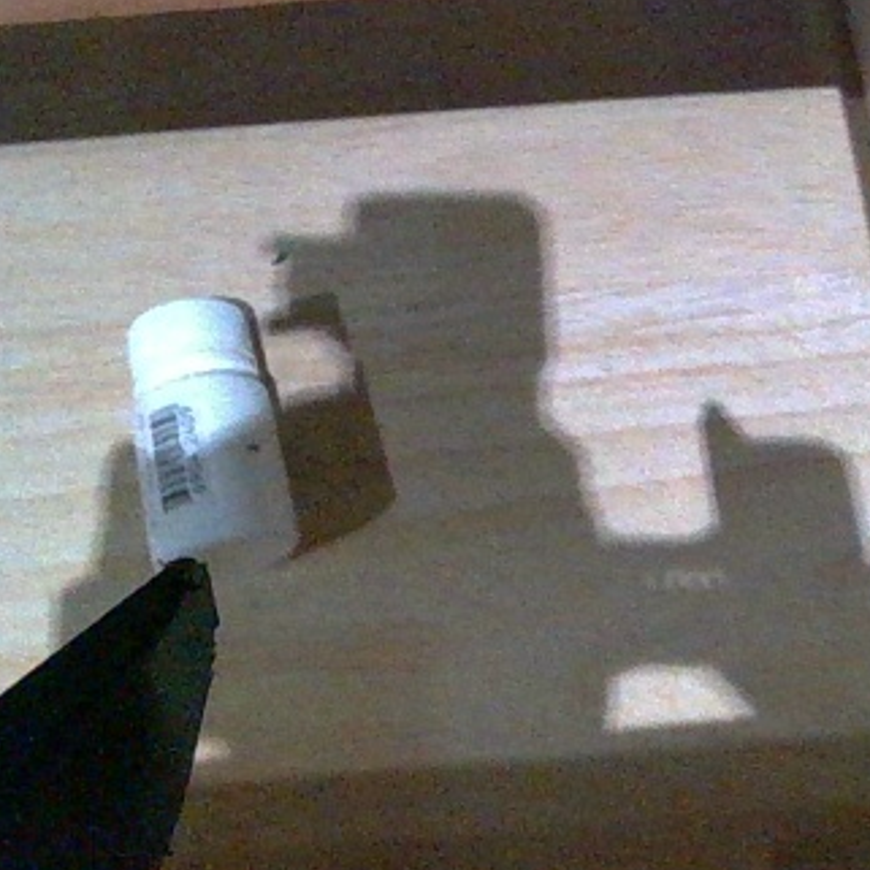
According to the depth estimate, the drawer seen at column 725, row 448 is 25 cm from the camera.
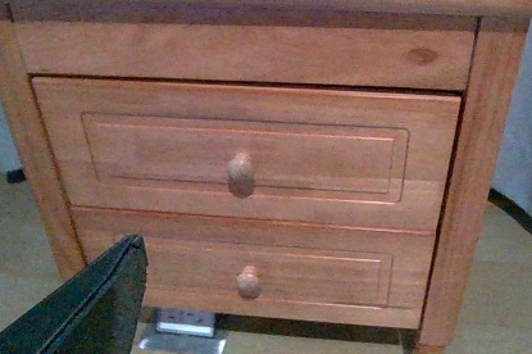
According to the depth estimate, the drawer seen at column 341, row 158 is 46 cm from the camera.
